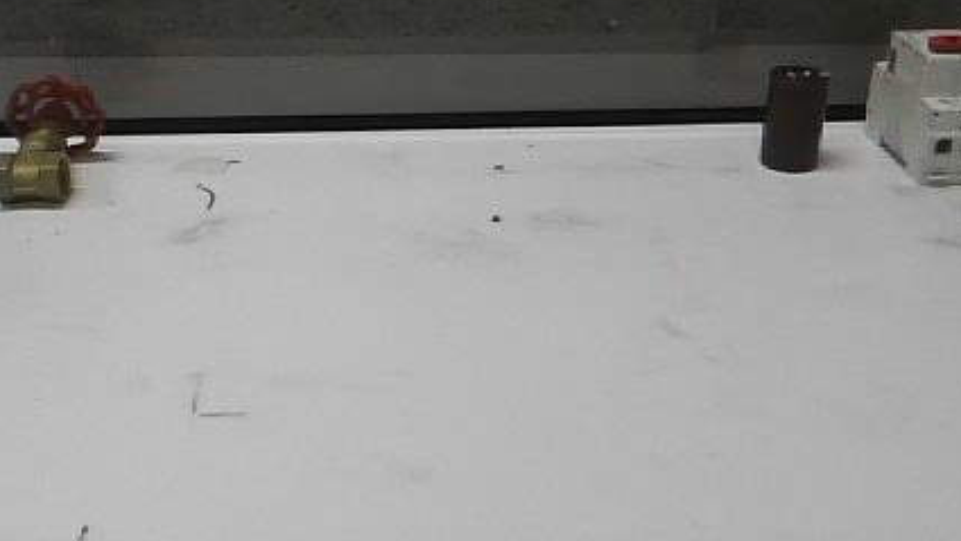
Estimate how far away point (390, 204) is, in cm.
56.9
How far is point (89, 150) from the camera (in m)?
0.620
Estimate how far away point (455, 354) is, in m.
0.440
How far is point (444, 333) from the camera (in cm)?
45.4
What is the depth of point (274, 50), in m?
0.648
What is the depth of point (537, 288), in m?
0.486
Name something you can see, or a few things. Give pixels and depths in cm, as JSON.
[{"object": "brass valve red handle", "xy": [48, 112], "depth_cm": 60.0}, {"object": "dark brown cylindrical coupling", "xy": [792, 121], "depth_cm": 57.7}]
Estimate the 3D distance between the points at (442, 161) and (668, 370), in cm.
23.0
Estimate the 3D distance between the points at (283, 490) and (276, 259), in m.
0.168
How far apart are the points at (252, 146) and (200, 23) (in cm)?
7.4
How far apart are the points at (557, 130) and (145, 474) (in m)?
0.357
